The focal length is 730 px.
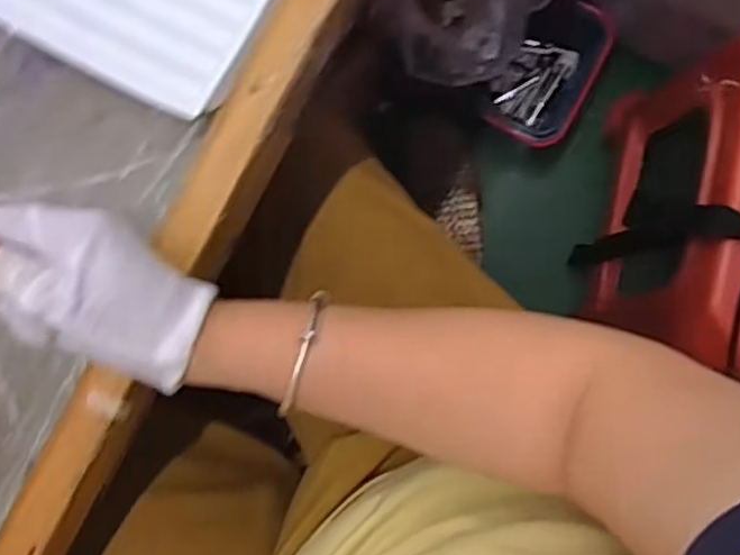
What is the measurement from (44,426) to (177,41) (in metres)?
0.234

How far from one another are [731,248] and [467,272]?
0.208 m

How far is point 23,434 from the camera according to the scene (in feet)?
1.456

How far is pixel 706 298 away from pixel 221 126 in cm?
39.7

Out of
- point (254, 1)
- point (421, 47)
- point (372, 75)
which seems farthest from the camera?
point (372, 75)

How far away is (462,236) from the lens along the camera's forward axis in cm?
105.3

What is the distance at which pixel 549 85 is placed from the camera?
103.8 cm

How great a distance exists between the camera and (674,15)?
863 mm

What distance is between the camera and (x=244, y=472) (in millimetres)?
561

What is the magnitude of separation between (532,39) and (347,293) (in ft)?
2.370

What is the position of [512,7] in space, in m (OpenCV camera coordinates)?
(0.140, -0.260, 0.701)

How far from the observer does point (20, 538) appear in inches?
16.33

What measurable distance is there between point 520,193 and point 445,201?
122mm

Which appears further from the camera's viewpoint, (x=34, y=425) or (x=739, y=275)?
(x=739, y=275)

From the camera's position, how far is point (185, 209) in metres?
0.404

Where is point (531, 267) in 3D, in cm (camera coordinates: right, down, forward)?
(24.5, -1.4, 107.4)

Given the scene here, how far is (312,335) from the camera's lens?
354 millimetres

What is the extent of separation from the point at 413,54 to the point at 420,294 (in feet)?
0.992

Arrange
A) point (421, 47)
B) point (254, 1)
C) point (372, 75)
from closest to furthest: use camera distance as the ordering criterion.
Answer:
1. point (254, 1)
2. point (421, 47)
3. point (372, 75)

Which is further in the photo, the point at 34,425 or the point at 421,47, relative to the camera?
the point at 421,47

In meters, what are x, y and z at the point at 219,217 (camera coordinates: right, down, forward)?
(-0.079, -0.032, 0.402)

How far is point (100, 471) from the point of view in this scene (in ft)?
1.392
